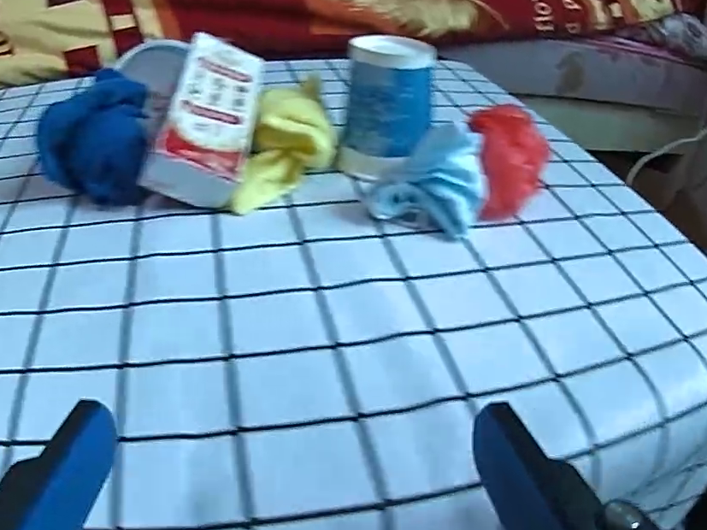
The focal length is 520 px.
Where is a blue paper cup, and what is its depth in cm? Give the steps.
Location: (386, 104)
Opposite edges: (345, 111), (431, 119)
Size in pixels = sqrt((431 - 345)**2 + (119 - 111)**2) = 86 px
True size ~ 5.6 cm
Distance from the camera = focal length * true size / size in pixels = 520 * 5.6 / 86 = 33.9 cm
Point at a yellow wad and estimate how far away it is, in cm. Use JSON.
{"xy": [287, 150], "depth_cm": 31.6}
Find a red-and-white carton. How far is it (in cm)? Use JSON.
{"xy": [210, 130], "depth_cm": 29.5}
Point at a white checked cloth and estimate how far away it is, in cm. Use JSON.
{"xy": [217, 368], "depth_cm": 21.2}
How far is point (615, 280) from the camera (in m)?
0.253
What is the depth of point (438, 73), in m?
0.536
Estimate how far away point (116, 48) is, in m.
0.553
